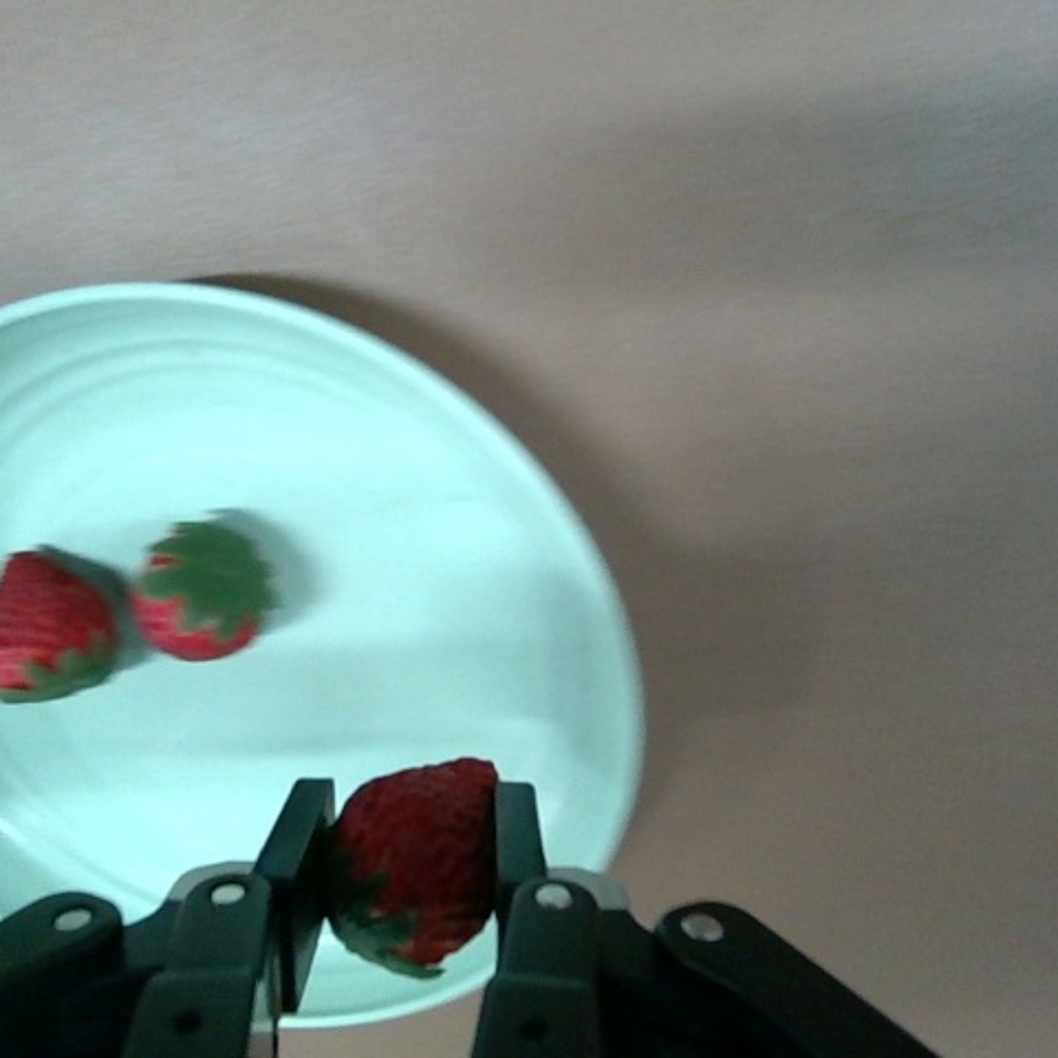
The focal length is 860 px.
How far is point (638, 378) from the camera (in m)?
0.183
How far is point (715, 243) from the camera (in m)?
0.171
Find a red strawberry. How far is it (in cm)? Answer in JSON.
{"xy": [411, 856], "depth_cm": 13.5}
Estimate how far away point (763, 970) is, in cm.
10.1
